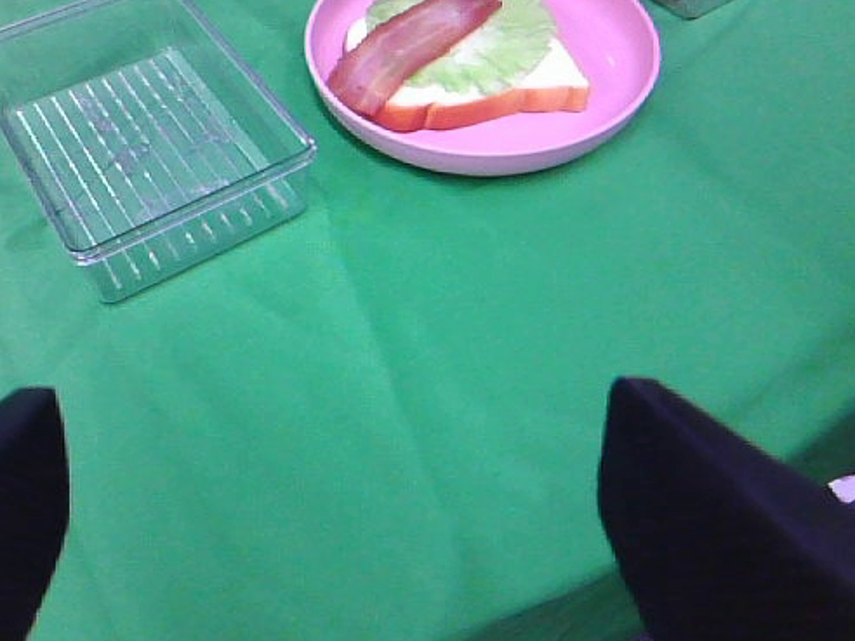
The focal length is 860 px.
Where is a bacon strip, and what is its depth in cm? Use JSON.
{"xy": [424, 30], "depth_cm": 52.2}
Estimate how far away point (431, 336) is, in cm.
41.9
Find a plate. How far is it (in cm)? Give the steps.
Pixel: (605, 28)
Endpoints: (306, 54), (659, 54)
Apparent size = 659 - 306 = 353 px
Physical size ≈ 20.7 cm
Distance = focal length * physical size / apparent size = 860 * 20.7 / 353 = 50.4 cm
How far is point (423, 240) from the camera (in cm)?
45.8
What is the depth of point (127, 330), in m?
0.426
